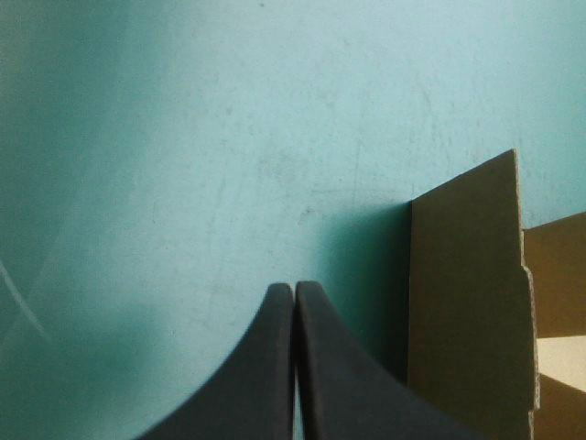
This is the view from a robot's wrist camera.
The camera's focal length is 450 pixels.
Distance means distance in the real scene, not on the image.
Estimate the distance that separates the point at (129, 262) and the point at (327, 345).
178 millimeters

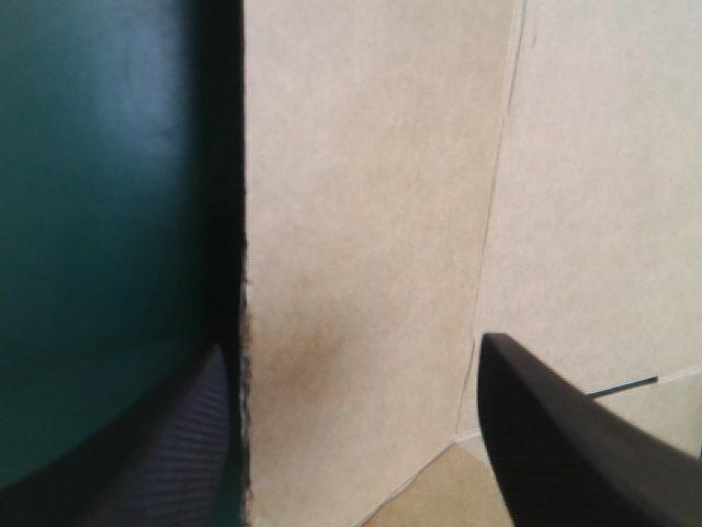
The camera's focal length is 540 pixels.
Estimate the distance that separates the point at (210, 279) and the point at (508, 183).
109 millimeters

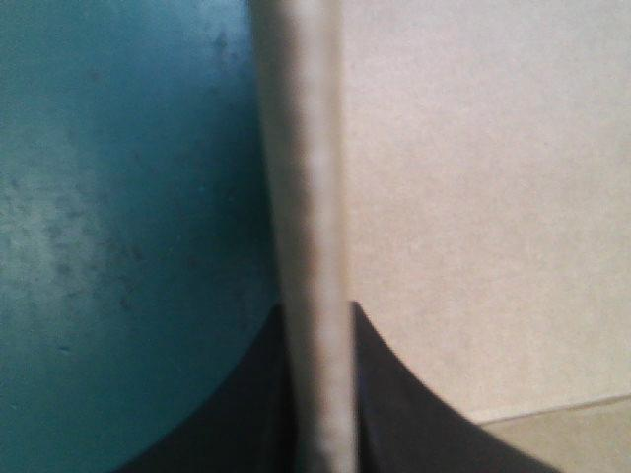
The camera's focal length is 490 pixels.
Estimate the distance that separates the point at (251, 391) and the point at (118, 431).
132 millimeters

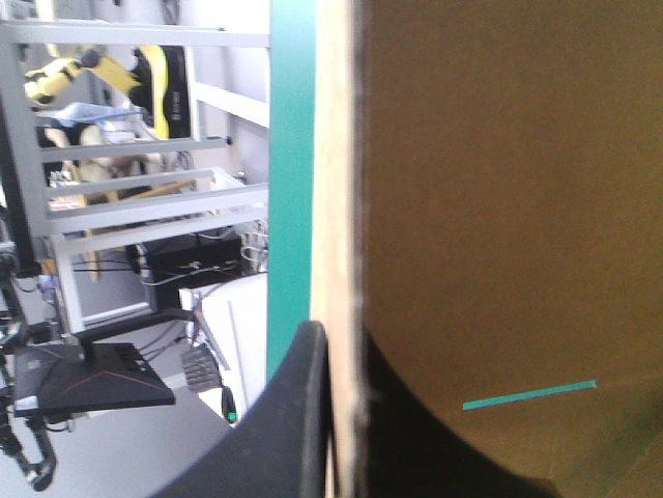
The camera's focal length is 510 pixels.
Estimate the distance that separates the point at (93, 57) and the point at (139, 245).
997 millimeters

